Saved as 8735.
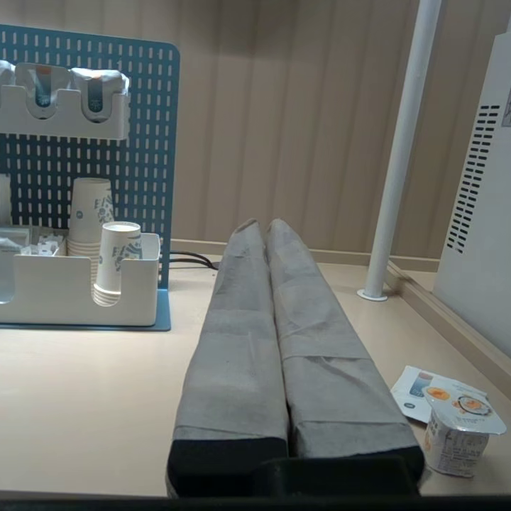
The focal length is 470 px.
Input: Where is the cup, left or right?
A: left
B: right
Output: A
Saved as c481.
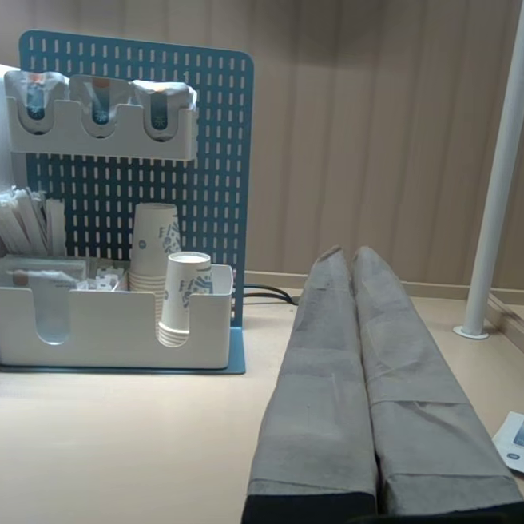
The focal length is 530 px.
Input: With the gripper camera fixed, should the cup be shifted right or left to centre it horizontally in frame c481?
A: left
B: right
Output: B
